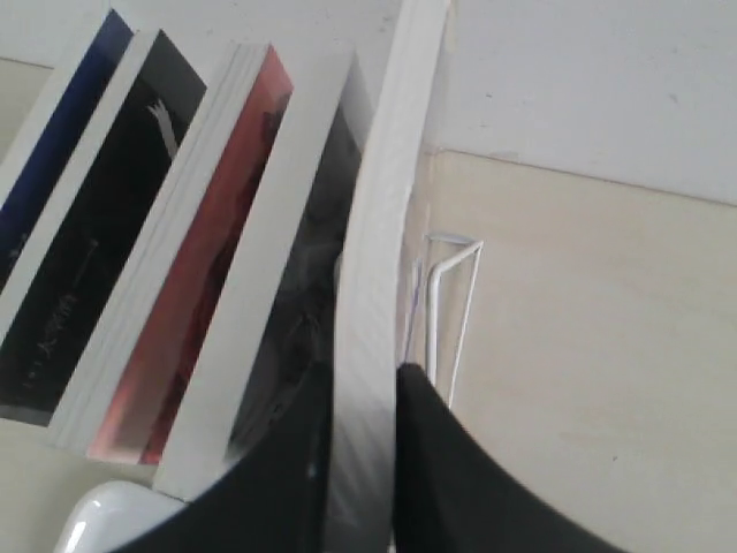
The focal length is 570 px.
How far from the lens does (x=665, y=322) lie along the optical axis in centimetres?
34.3

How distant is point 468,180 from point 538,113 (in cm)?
7.6

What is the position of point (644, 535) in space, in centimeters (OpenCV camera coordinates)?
(14.7, 14.8, 30.2)

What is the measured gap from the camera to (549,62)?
307mm

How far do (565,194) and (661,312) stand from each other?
0.097 m

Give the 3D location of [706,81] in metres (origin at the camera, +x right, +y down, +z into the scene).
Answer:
(0.168, -0.085, 0.283)

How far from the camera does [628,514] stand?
30.7 centimetres

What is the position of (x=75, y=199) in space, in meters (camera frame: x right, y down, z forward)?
(-0.092, -0.017, 0.182)

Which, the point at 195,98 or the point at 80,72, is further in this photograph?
the point at 195,98

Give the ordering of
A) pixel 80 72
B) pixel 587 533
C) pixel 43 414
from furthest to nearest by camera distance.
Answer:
pixel 80 72
pixel 43 414
pixel 587 533

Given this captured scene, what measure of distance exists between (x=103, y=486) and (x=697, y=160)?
16.16 inches

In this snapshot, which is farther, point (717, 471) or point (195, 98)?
point (717, 471)

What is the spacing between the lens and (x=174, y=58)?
0.213 meters

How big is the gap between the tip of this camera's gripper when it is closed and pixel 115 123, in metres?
0.134

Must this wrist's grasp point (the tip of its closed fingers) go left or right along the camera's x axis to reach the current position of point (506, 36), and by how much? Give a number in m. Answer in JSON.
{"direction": "right", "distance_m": 0.074}

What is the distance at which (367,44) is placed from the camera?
344mm

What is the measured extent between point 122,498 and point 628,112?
376 mm

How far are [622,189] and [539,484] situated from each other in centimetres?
19.7

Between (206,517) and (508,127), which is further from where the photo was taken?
(508,127)

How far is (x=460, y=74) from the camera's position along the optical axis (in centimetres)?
34.0

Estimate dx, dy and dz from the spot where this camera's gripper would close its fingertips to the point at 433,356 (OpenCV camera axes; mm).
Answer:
(42, 31, 228)

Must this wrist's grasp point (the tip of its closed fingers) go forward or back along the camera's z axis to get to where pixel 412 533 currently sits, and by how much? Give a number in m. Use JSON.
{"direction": "back", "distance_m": 0.036}

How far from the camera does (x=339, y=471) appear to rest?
0.087 meters

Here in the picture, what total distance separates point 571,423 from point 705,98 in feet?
0.621

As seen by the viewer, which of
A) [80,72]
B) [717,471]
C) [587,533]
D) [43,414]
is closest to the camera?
[587,533]

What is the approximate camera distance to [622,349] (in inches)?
13.45

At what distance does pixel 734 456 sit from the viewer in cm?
30.9
